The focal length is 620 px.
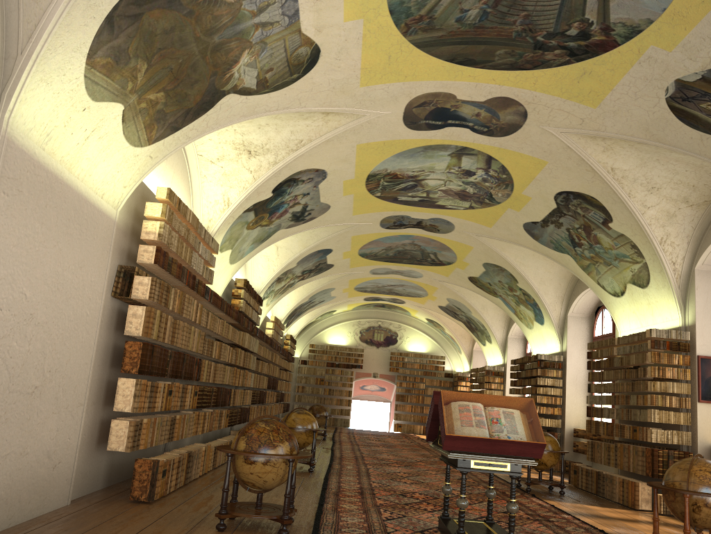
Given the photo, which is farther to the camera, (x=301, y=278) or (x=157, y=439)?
(x=301, y=278)

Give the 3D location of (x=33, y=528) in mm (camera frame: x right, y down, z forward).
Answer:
(-3642, 2819, 6967)

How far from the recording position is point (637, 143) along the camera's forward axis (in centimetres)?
1163

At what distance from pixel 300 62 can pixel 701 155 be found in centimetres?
699

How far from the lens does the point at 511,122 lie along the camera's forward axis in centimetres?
1233

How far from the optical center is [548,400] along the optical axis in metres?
20.9

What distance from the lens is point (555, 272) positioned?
67.9 feet

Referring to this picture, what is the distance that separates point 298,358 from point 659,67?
31407 mm

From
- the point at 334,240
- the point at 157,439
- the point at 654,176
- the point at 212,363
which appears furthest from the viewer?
the point at 334,240

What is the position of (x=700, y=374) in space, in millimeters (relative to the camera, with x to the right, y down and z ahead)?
(7392, 2036, 13201)

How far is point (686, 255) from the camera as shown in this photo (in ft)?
45.1

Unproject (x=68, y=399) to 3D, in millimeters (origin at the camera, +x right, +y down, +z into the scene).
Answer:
(-3785, 1582, 8116)

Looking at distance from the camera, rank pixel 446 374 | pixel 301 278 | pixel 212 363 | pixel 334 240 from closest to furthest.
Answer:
1. pixel 212 363
2. pixel 334 240
3. pixel 301 278
4. pixel 446 374

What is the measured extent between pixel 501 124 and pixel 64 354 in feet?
29.9

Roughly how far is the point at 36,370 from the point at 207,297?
5.87 metres

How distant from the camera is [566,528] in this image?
987cm

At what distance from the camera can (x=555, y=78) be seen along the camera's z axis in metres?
10.5

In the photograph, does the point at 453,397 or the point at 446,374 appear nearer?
the point at 453,397

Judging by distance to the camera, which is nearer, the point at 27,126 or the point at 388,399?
the point at 27,126

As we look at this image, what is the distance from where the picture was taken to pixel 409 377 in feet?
124

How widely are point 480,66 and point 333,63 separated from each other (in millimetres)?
2545

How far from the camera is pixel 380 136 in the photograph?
13.2 metres

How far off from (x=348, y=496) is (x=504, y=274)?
43.0ft
